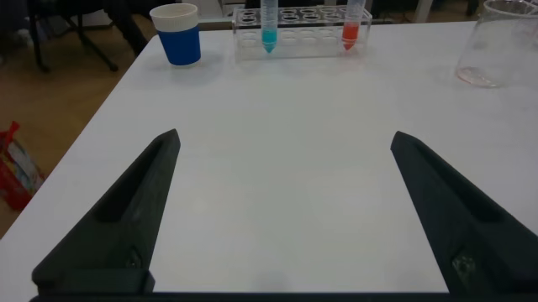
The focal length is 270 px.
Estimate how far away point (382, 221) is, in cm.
26.0
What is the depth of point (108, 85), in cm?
189.3
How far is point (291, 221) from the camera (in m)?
0.262
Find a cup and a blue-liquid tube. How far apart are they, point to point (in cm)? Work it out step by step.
Cup: pixel (174, 17), depth ≈ 42.0 cm
Blue-liquid tube: pixel (271, 21), depth ≈ 46.2 cm
Gap across the image ≈ 15.3 cm
Depth gap = 46.2 - 42.0 = 4.2 cm
Distance = √(gap across the image² + depth gap²) = √(15.3² + 4.2²) = 15.9 cm
